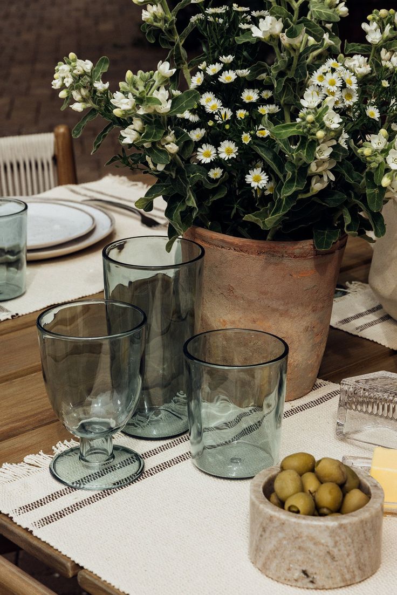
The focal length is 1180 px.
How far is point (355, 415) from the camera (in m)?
1.023
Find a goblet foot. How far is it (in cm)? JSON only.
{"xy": [97, 471], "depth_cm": 95.8}
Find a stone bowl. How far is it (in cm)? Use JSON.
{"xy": [315, 538], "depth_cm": 80.8}
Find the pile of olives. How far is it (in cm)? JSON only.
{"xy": [316, 486], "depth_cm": 83.2}
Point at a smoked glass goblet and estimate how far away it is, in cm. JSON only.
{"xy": [94, 387], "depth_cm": 91.5}
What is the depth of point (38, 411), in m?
1.056
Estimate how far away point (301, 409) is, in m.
1.066
